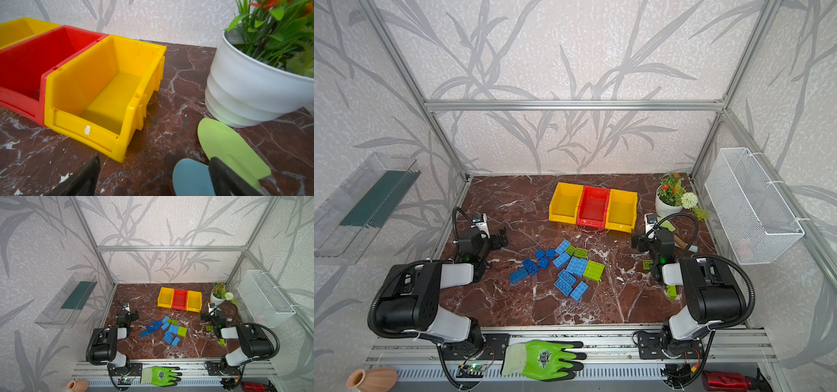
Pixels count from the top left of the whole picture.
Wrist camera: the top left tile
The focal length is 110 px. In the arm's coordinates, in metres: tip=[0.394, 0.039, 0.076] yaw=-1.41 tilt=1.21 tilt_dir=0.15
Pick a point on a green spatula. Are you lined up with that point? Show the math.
Green spatula: at (229, 144)
Spot straight below the gripper: (150, 177)
Offset right in the picture ≈ 0.121 m
Offset up in the picture ≈ 0.038 m
Picture right, in the arm's axes = (cos(yaw), sin(yaw)) = (cos(-1.41), sin(-1.41)) = (0.160, -0.987)
Picture up, in the arm's axes = (-sin(yaw), cos(yaw)) = (0.987, 0.160)
Move = offset right · picture right + offset up · picture up = 0.121 · (0.160, -0.987) + 0.038 · (0.987, 0.160) = (0.057, -0.113) m
Goal = tip + move = (0.394, 0.039) + (0.057, -0.113) = (0.451, -0.074) m
Distance to move = √(0.057² + (-0.113)²) = 0.127 m
Lined up (within 0.02 m)? 0.127 ≥ 0.02, so no
